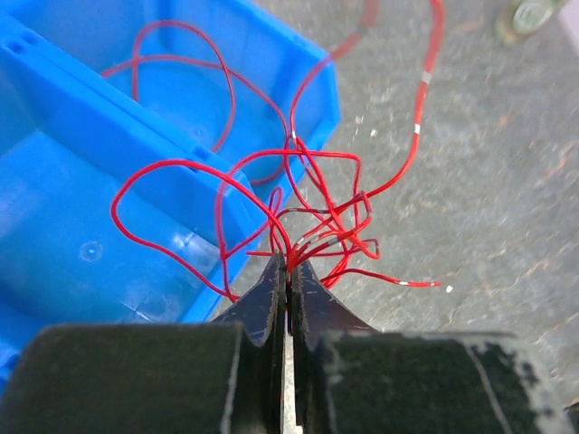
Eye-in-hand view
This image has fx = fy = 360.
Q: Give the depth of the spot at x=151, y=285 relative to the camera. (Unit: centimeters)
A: 30.2
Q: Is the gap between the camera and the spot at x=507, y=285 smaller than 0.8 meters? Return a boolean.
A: True
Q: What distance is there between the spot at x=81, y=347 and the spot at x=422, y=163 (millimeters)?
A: 455
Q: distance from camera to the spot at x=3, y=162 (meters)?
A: 0.298
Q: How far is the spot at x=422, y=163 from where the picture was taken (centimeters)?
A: 44.3
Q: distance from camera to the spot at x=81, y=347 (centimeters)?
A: 3.4
